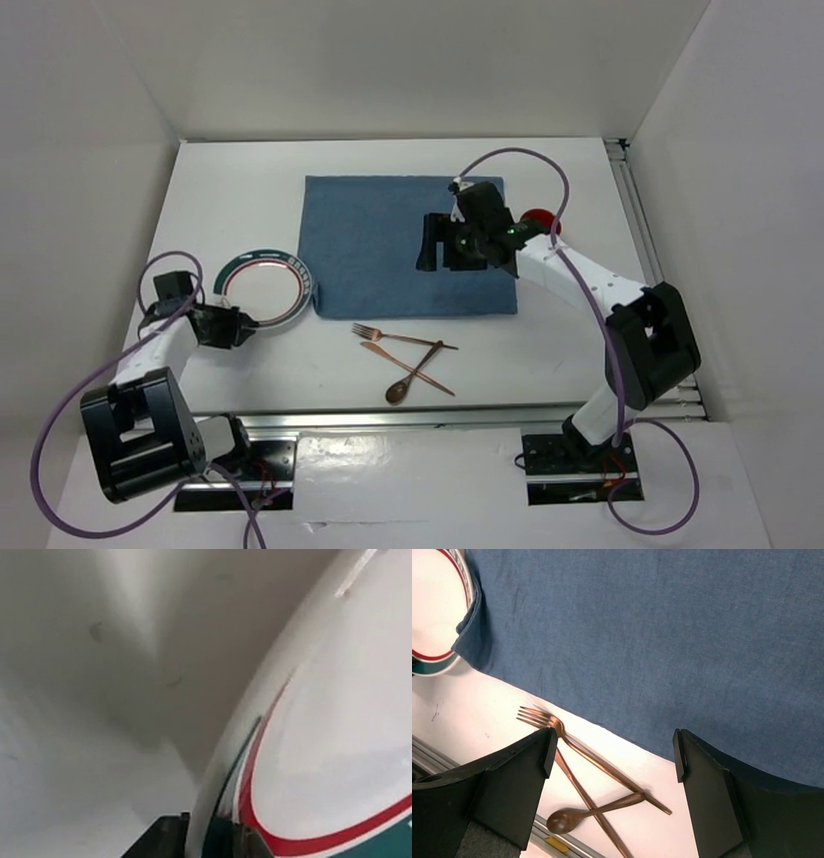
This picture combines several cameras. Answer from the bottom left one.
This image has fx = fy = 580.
Estimate the camera's range to the surface at [387, 721]. I need it in centimetres. Roughly is fine.
roughly 20 cm
Ranking the surface at [76, 601] and the surface at [211, 713] by distance from the camera, which comes out farther?
the surface at [211, 713]
Compute the depth of the surface at [204, 845] in camera coordinates. I need it in centimetres. Roughly is fine.
roughly 13 cm
The surface at [297, 753] vs the surface at [84, 731]: is the first one farther from the camera? (Y/N)
Y
